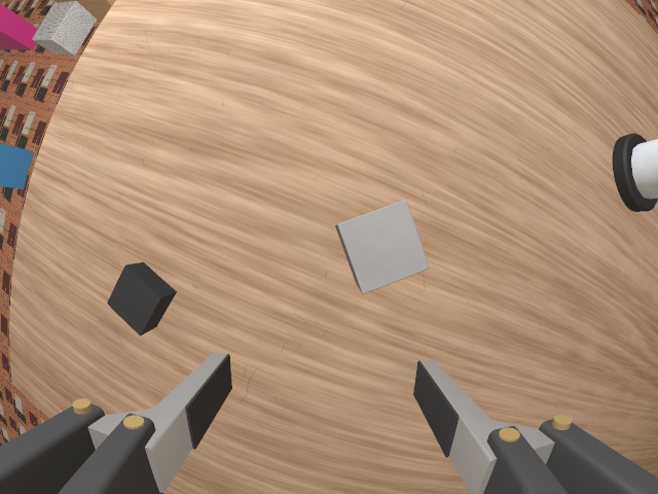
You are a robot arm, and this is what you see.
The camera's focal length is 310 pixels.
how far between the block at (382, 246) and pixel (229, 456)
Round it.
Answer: Just about 0.24 metres.
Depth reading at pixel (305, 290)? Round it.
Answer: The camera is 0.23 metres from pixel (305, 290).
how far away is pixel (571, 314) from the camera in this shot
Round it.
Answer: I'd say 0.23 metres.
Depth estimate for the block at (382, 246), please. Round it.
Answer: The depth is 0.18 metres.
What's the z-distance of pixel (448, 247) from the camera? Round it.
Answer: Roughly 0.23 metres from the viewpoint.
